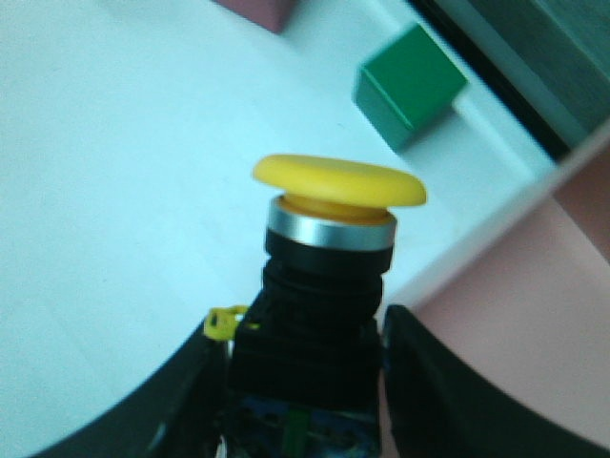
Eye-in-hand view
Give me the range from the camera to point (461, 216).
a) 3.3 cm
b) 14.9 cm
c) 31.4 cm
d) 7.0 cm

c

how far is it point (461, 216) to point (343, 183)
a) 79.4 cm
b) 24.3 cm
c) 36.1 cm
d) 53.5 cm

b

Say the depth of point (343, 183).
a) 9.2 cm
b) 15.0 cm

a

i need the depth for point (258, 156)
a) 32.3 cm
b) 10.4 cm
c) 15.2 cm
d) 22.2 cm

a

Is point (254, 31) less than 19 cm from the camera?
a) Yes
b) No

b

